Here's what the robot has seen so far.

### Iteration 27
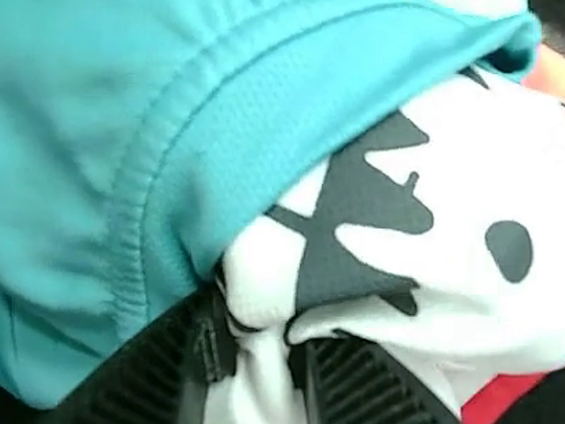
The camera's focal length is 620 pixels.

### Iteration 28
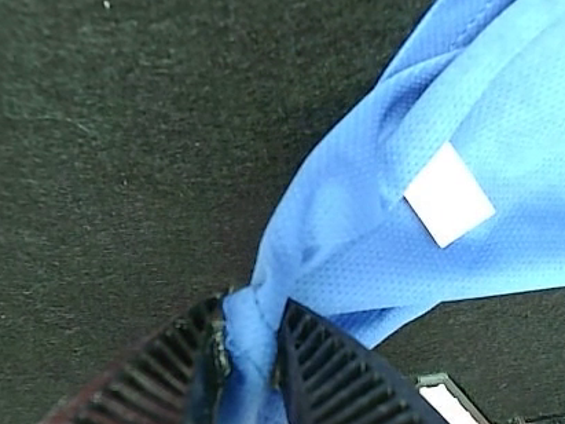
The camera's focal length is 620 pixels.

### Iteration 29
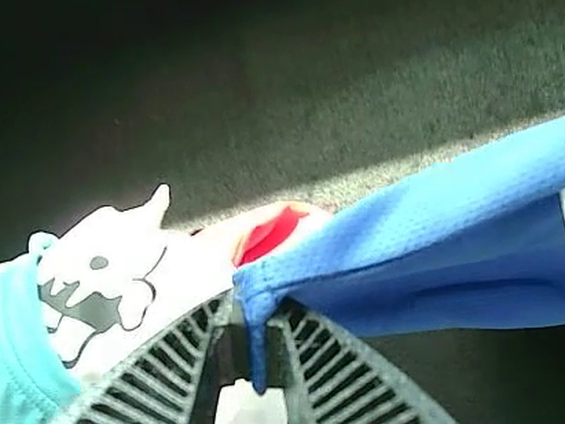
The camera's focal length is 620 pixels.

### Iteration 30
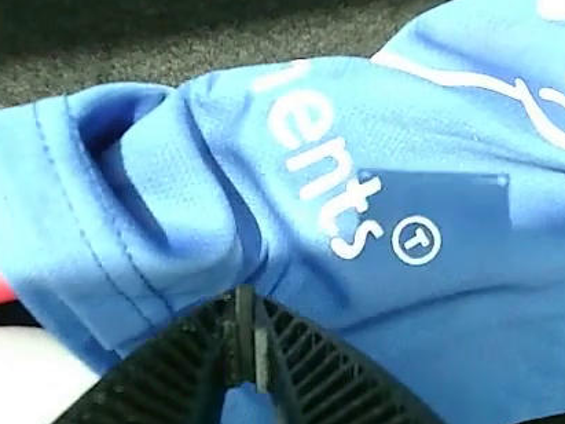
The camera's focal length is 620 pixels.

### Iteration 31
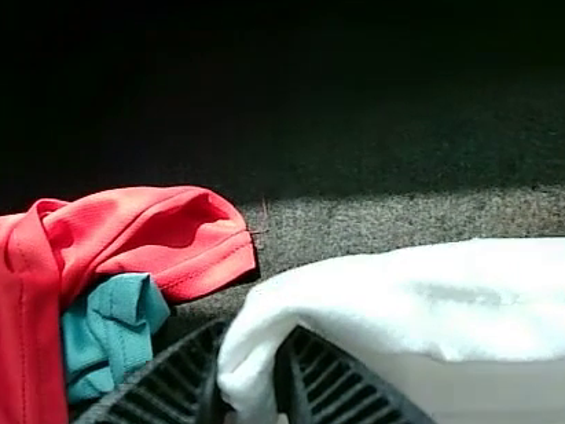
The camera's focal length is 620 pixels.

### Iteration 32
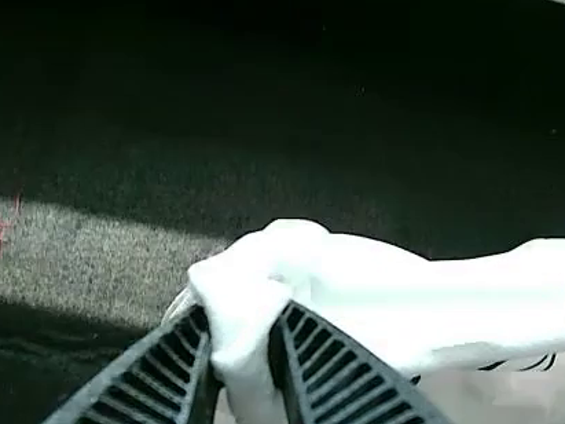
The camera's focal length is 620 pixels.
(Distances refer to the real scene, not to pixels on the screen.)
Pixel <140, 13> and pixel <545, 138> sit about 11.1 inches from each other.
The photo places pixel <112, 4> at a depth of 16.4 inches.
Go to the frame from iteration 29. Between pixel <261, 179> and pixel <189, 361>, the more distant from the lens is pixel <261, 179>.
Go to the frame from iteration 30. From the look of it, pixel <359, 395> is 3.9 inches from the camera.
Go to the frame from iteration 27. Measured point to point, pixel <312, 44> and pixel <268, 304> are 2.0 inches apart.
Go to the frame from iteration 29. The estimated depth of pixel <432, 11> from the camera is 15.6 inches.
